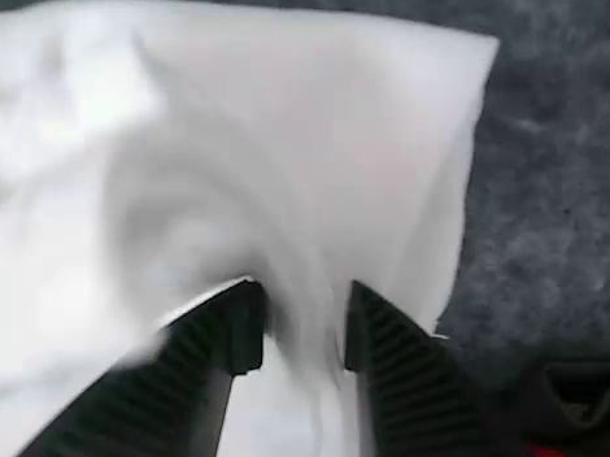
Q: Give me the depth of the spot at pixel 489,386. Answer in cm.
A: Around 16.2 cm
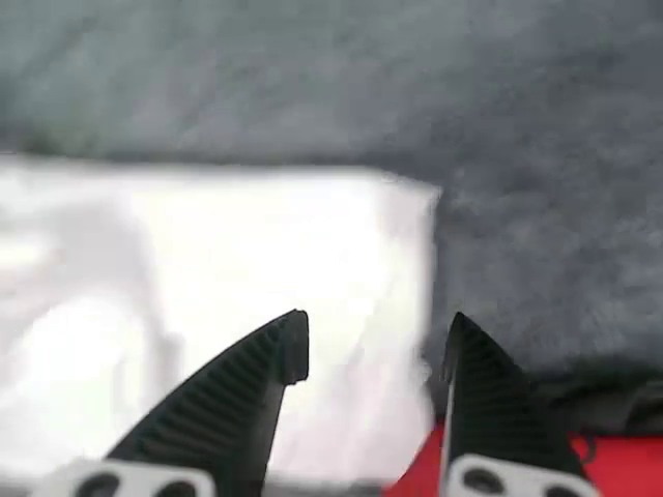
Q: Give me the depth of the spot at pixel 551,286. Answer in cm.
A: Around 18.3 cm
